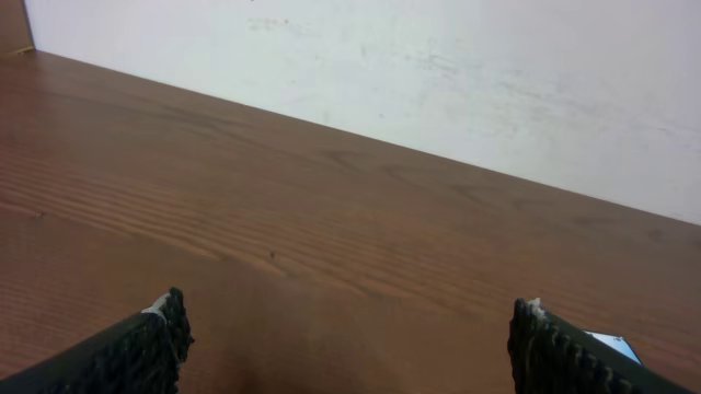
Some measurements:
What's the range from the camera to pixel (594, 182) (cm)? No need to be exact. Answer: 63 cm
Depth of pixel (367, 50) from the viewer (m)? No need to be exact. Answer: 0.54 m
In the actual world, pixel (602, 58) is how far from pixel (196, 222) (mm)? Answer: 599 mm
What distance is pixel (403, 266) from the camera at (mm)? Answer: 364 mm
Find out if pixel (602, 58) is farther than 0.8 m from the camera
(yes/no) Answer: no
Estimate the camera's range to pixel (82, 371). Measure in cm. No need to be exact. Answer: 6 cm
